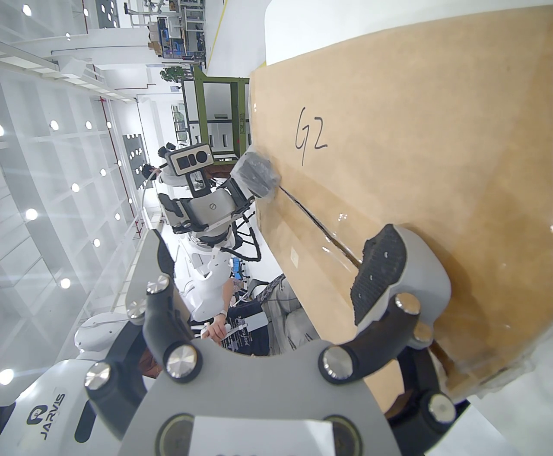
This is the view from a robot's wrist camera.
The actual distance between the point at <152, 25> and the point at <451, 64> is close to 633.6 cm.
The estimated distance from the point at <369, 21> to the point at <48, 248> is 593.4 cm.
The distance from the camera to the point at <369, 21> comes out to 26.0 cm.
